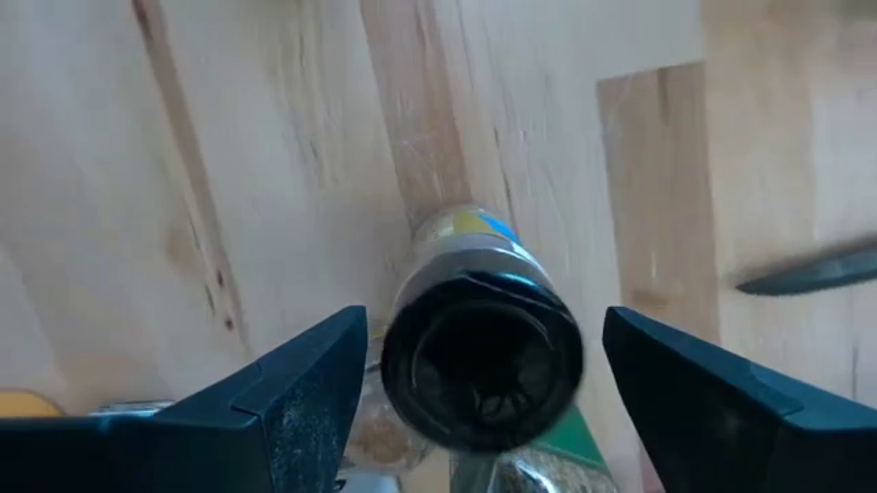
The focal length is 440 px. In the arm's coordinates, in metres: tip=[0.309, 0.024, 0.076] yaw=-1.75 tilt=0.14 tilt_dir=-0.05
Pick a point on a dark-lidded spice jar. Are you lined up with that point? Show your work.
Dark-lidded spice jar: pixel (480, 359)
Going straight down, the gripper lands at: (489, 323)
Offset right in the picture ≈ -0.004 m
Offset up in the picture ≈ 0.000 m
Picture right, in the arm's axes = (cos(yaw), sin(yaw)) = (cos(-1.75), sin(-1.75)) = (-0.178, -0.984)
Picture up, in the arm's axes = (-sin(yaw), cos(yaw)) = (0.984, -0.178)
Move = offset right × picture right + offset up × picture up = -0.004 × (-0.178, -0.984) + 0.000 × (0.984, -0.178) = (0.001, 0.004) m
Goal = tip + move = (0.309, 0.024) + (0.001, 0.004) = (0.310, 0.028) m
Length of the move = √(0.001² + 0.004²) = 0.004 m
Lined up (within 0.02 m)? 0.004 < 0.02, so yes
